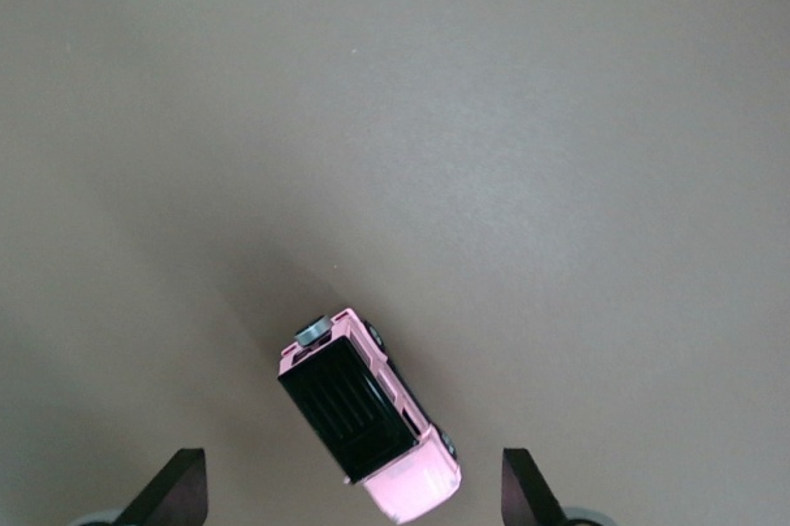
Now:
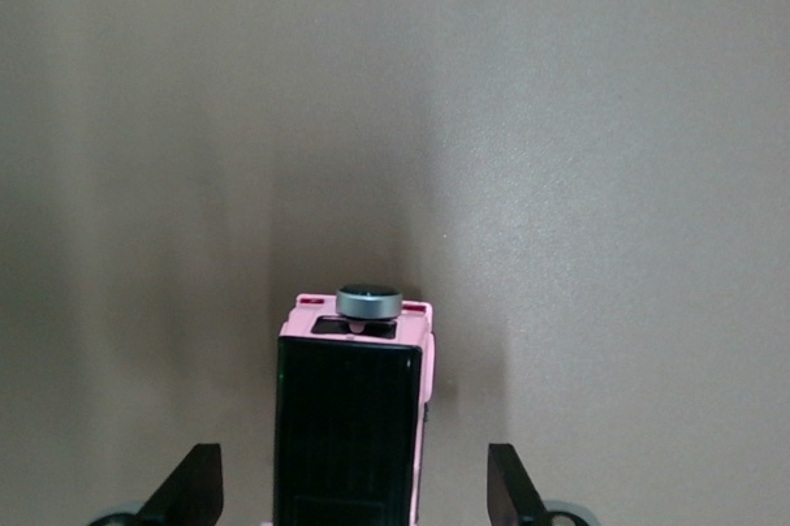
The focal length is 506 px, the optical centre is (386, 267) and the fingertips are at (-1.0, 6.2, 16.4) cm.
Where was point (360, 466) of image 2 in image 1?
[360, 410]
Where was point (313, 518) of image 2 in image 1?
[358, 453]
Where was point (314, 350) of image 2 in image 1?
[298, 372]
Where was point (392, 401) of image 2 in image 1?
[350, 368]
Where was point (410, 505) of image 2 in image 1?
[407, 411]
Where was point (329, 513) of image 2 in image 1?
[364, 444]
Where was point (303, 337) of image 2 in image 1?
[290, 369]
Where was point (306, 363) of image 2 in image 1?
[298, 380]
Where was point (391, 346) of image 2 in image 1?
[331, 343]
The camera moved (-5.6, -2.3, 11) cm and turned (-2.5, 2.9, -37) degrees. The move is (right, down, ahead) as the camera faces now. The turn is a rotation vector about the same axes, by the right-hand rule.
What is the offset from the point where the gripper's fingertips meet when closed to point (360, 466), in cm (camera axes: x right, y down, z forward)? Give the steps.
In image 1: (360, 410)
Lens distortion: small
With the camera's turn undone = (360, 410) rotated by (2.5, -2.9, 37) degrees = (262, 337)
Disparity in y = 337 - 466 = -129 px
Pixels from centre = 337 - 267 = 70 px
Depth = (focal length × move down - pixels from centre × move ahead) / disparity = (506 × (-2.3) - 70 × 11) / (-129) = (-1163.8 - 770) / (-129) = -1933.8 / (-129) = 15.0 cm
Right of the camera = (x - centre x) × depth / focal length = (360 - 386) × 15.0 / 506 = -0.8 cm
Down from the camera = (y - centre y) × depth / focal length = (466 - 267) × 15.0 / 506 = 5.9 cm
From the fingertips = (right, down, depth) - fingertips = (-0.8, 5.9, 15.0) - (-1.0, 6.2, 16.4) = (0.2, -0.3, -1.4) cm
Between the fingers? yes
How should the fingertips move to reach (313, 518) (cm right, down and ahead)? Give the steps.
In image 1: (358, 453)
Lens distortion: small
With the camera's turn undone = (358, 453) rotated by (2.5, -2.9, 37) degrees = (235, 370)
Disparity in y = 370 - 518 = -148 px
Pixels from centre = 370 - 267 = 103 px
Depth = (focal length × move down - pixels from centre × move ahead) / disparity = (506 × (-2.3) - 103 × 11) / (-148) = (-1163.8 - 1133) / (-148) = -2296.8 / (-148) = 15.5 cm
Right of the camera = (x - centre x) × depth / focal length = (313 - 386) × 15.5 / 506 = -2.2 cm
Down from the camera = (y - centre y) × depth / focal length = (518 - 267) × 15.5 / 506 = 7.7 cm
From the fingertips = (right, down, depth) - fingertips = (-2.2, 7.7, 15.5) - (-1.0, 6.2, 16.4) = (-1.2, 1.5, -0.9) cm
Between the fingers? maybe
